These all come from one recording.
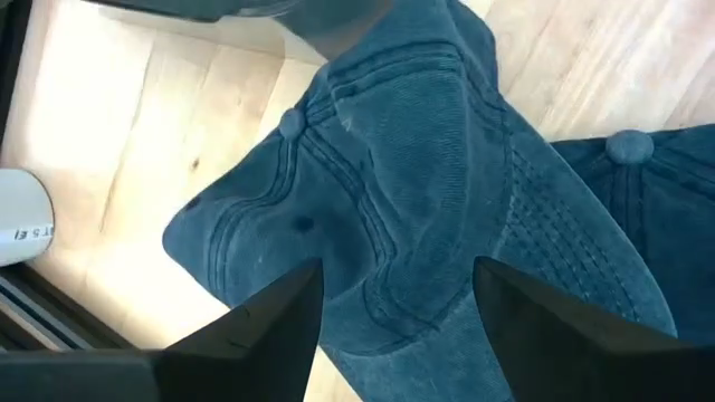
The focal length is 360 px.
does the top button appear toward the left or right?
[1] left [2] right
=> 2
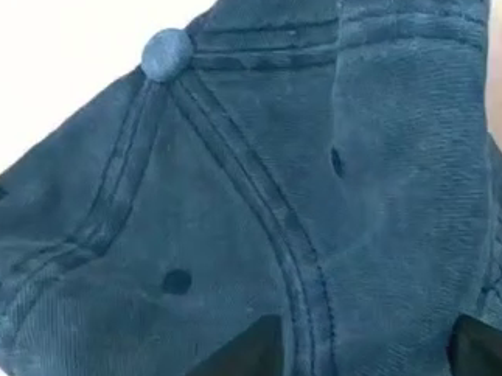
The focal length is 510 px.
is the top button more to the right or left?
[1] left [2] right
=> 1
